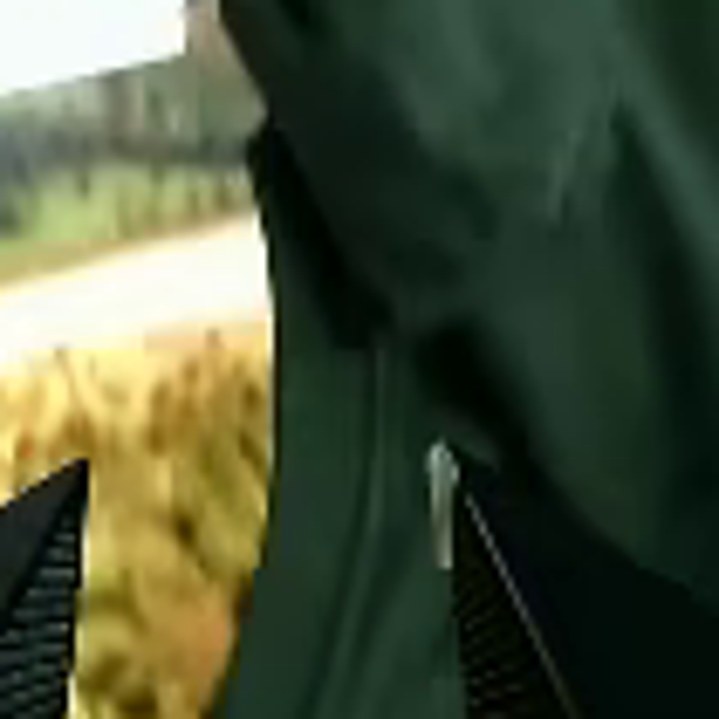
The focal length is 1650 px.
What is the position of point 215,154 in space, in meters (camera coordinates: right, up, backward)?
(-0.035, 0.051, -0.404)

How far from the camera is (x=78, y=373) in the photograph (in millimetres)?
386

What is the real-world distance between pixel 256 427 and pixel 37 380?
55 mm

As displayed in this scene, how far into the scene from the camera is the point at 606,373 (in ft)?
1.409

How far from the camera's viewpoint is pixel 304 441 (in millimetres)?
401

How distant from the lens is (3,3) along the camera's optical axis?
1.245 ft

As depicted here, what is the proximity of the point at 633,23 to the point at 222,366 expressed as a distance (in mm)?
156

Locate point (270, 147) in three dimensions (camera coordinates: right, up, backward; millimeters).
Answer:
(-22, 53, -411)

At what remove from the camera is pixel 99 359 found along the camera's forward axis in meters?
0.389

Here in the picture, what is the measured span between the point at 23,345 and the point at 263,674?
0.311 feet

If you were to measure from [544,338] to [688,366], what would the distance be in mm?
41

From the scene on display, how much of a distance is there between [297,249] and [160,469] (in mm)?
65

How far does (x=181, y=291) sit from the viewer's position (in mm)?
398

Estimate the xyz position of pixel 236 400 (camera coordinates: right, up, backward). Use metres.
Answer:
(-0.030, -0.010, -0.401)

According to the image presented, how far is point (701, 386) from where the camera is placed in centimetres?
43.3

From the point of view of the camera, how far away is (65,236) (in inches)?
15.22

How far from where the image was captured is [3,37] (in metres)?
0.380

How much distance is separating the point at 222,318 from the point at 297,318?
0.062 ft
